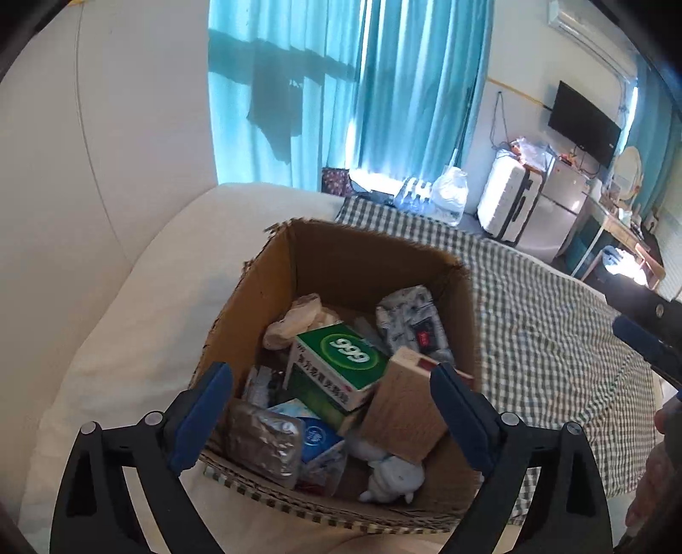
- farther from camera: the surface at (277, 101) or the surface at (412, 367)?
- The surface at (277, 101).
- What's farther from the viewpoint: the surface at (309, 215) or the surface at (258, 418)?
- The surface at (309, 215).
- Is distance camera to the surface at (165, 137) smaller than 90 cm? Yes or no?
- Yes.
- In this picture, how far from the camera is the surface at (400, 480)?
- 19.7 cm.
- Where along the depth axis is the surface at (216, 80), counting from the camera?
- 50.7 cm.
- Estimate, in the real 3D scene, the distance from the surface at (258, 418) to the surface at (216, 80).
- 81.2 cm.
